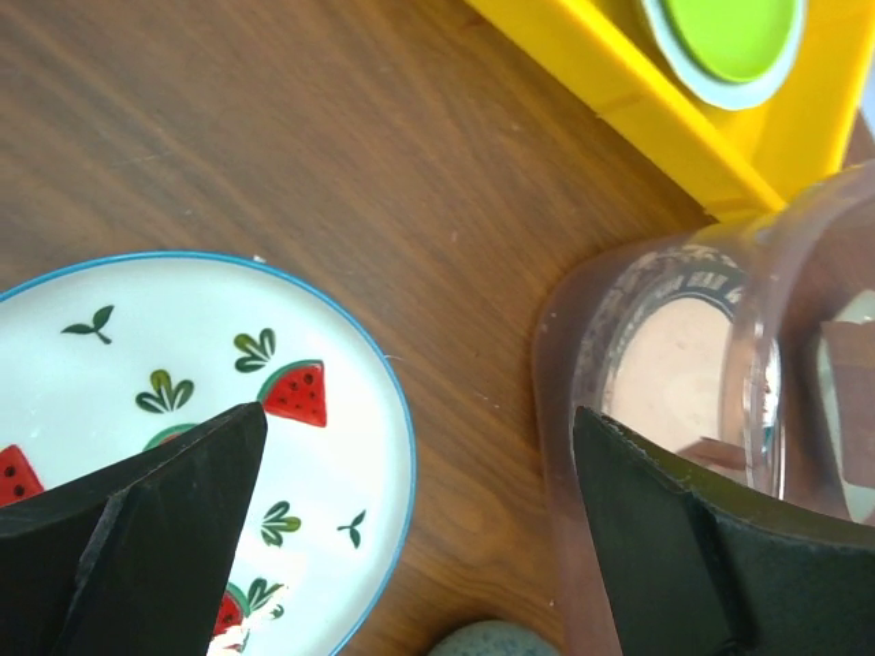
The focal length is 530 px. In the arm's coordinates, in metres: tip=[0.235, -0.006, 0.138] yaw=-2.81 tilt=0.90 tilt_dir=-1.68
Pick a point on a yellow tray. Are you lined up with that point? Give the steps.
Yellow tray: pixel (743, 163)
Going straight down, the gripper lands at: (309, 372)
Offset right in the picture ≈ 0.256 m
Offset up in the picture ≈ 0.119 m
Picture right, in the arm's axes = (cos(yaw), sin(yaw)) = (cos(-2.81), sin(-2.81)) = (-0.946, -0.326)
Picture up, in the arm's axes = (-sin(yaw), cos(yaw)) = (0.326, -0.946)
Move = offset right · picture right + offset up · picture up = 0.256 · (-0.946, -0.326) + 0.119 · (0.326, -0.946) = (-0.203, -0.196) m
New position = tip + move = (0.235, -0.006) + (-0.203, -0.196) = (0.032, -0.202) m
Length of the move = √((-0.203)² + (-0.196)²) = 0.282 m
Lined up (within 0.02 m)? 0.282 ≥ 0.02, so no
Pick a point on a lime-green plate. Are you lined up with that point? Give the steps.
Lime-green plate: pixel (733, 37)
Going straight down, the gripper lands at: (309, 372)
Offset right in the picture ≈ 0.281 m
Offset up in the picture ≈ 0.212 m
Picture right, in the arm's axes = (cos(yaw), sin(yaw)) = (cos(-2.81), sin(-2.81)) = (-0.946, -0.326)
Picture up, in the arm's axes = (-sin(yaw), cos(yaw)) = (0.326, -0.946)
Move = offset right · picture right + offset up · picture up = 0.281 · (-0.946, -0.326) + 0.212 · (0.326, -0.946) = (-0.197, -0.292) m
New position = tip + move = (0.235, -0.006) + (-0.197, -0.292) = (0.038, -0.298) m
Length of the move = √((-0.197)² + (-0.292)²) = 0.352 m
Lined up (within 0.02 m)? 0.352 ≥ 0.02, so no
